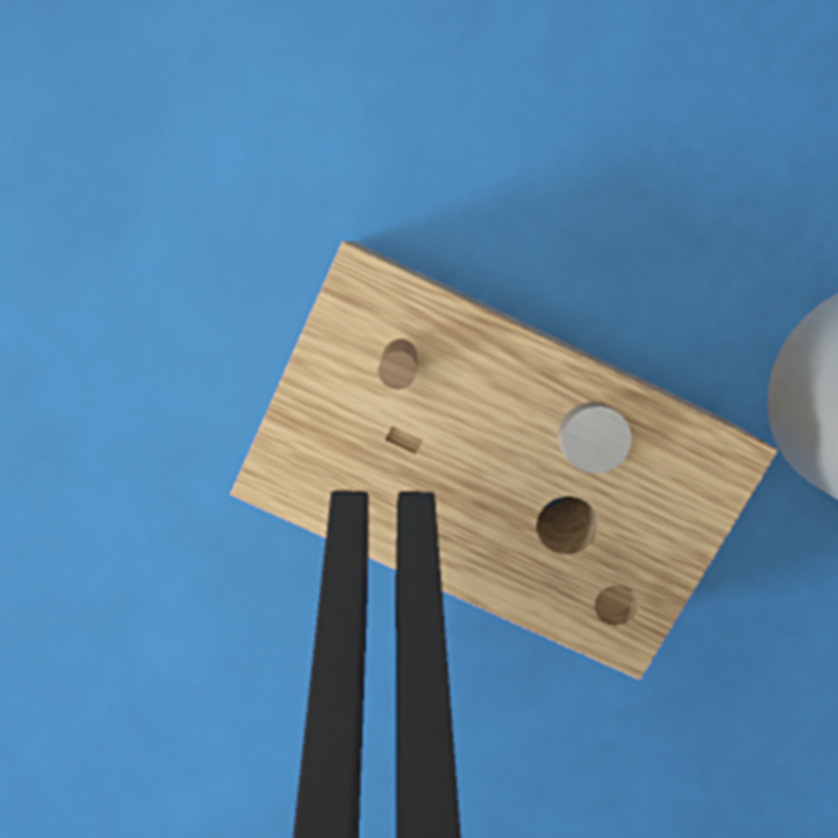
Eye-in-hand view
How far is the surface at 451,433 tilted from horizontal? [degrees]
approximately 0 degrees

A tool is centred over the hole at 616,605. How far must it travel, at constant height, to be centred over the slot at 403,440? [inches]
approximately 3.2 inches

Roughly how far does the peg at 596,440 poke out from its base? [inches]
approximately 0.3 inches

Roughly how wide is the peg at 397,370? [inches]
approximately 0.4 inches

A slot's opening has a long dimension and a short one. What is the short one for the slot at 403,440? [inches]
approximately 0.2 inches

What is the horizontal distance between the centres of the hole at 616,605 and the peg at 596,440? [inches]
approximately 2.1 inches

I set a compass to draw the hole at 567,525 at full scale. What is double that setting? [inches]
approximately 0.7 inches

